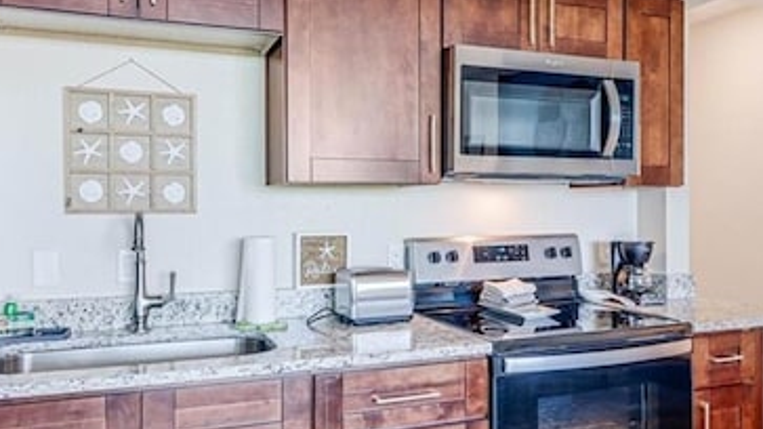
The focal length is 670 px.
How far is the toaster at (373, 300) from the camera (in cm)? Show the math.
Edges: (332, 296), (414, 296)
True span ≈ 28.9 cm
Span in the image = 414 - 332 = 82 px
Distance = focal length · true span / span in the image = 670 · 28.9 / 82 = 236.1 cm
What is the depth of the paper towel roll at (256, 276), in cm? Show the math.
Edges: (261, 235), (255, 327)
True span ≈ 31.3 cm
Span in the image = √((261 - 255)² + (327 - 235)²) = 92 px
Distance = focal length · true span / span in the image = 670 · 31.3 / 92 = 227.9 cm
